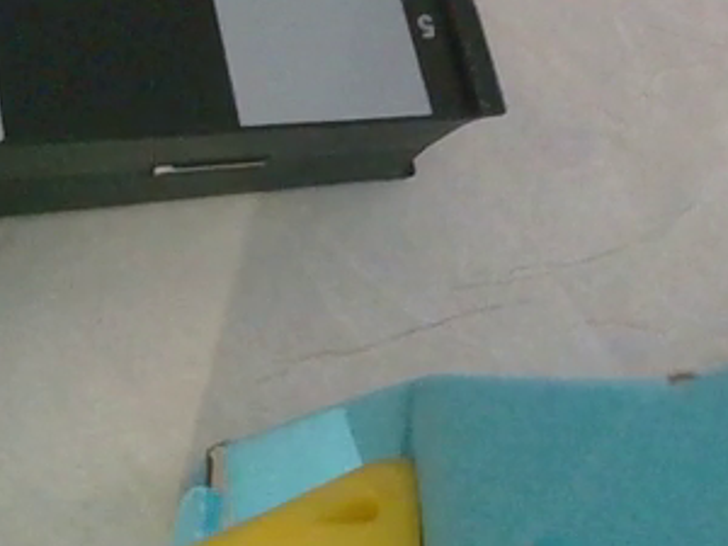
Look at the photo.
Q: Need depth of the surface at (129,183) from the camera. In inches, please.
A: 7.2 in
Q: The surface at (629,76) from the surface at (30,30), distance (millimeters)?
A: 182 mm
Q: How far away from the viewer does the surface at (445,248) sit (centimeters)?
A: 23.2 cm
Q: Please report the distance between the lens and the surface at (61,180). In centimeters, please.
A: 17.3 cm
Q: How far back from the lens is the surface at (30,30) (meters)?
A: 0.156 m
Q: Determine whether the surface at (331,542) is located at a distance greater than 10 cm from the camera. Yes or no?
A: no
